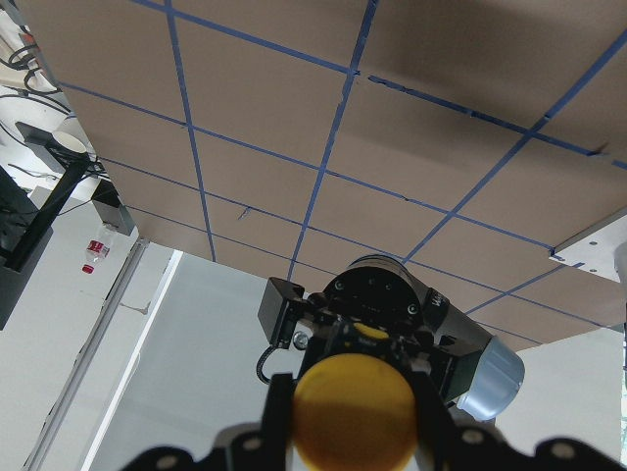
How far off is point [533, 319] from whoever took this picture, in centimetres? 112.1 centimetres.
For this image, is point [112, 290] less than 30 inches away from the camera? No.
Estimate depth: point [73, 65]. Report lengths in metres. 0.715 metres.
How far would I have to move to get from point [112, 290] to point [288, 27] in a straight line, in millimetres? 1102 millimetres.
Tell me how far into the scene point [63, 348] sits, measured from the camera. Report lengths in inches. 92.8 inches.
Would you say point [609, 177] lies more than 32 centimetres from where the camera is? Yes.
